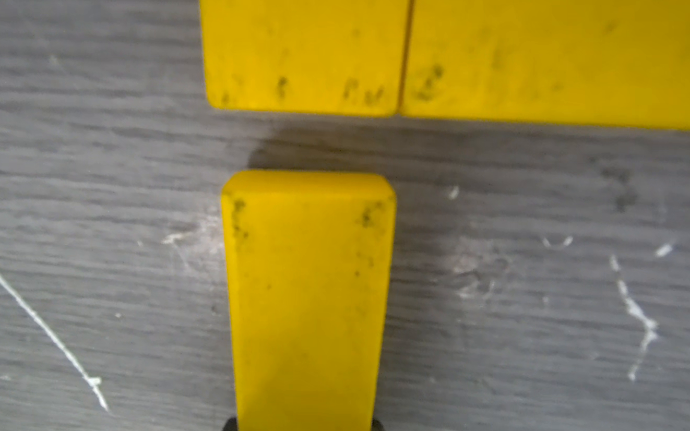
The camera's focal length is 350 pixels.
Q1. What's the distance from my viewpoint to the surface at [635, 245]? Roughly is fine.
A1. Roughly 7 cm.

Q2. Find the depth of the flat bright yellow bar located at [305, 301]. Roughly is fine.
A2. Roughly 6 cm.

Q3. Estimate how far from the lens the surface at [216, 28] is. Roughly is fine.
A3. Roughly 5 cm.

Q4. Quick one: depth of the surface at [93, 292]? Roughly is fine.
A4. Roughly 8 cm.

